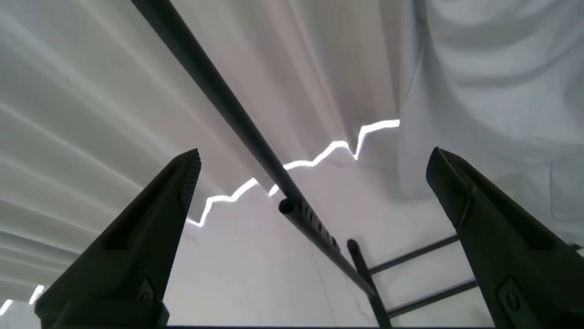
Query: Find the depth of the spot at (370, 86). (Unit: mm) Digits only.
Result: 1118
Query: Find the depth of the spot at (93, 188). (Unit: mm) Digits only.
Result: 1108
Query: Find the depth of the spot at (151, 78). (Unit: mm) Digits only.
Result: 846
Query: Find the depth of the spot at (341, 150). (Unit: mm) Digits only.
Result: 1355
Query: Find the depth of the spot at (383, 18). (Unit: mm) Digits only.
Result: 919
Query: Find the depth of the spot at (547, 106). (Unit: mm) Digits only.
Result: 387
